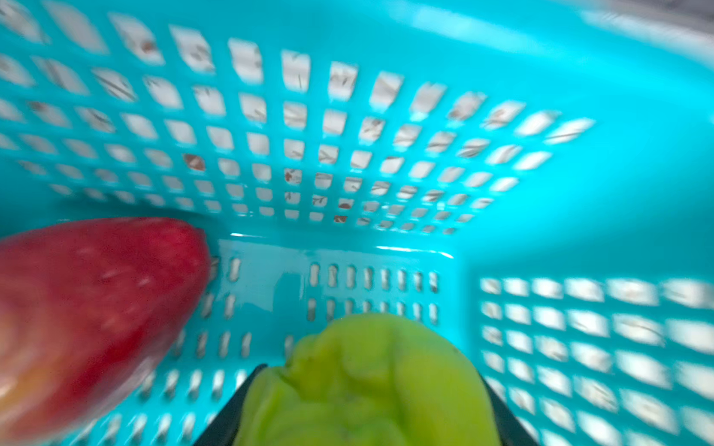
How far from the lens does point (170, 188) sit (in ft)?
0.356

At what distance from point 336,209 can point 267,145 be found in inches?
1.66

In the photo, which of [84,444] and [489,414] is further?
[84,444]

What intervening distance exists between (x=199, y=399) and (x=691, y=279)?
0.565ft

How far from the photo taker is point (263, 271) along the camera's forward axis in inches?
5.39

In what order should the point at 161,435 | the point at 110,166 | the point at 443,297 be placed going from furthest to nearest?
1. the point at 443,297
2. the point at 161,435
3. the point at 110,166

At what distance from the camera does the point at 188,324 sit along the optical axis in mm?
127

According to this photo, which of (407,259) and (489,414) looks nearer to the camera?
(489,414)

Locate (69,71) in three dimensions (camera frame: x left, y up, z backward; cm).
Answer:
(6.5, 3.2, -6.5)

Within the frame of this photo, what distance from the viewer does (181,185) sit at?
10.7 centimetres

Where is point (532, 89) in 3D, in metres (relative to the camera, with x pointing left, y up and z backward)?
(-0.042, 0.030, -0.067)

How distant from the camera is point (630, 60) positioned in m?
0.061

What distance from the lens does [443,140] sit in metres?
0.085

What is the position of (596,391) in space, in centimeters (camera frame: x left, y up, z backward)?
(-8.1, -5.3, -9.7)

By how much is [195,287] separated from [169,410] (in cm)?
5.0

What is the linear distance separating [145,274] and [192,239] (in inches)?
0.85

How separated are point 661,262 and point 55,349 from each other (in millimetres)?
170

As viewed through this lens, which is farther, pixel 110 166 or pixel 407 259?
pixel 407 259

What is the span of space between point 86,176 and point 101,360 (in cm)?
5.9

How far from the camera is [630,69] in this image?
0.062 meters

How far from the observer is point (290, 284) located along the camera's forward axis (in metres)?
0.138

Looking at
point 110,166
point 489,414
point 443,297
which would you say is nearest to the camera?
point 489,414

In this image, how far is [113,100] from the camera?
0.239 ft
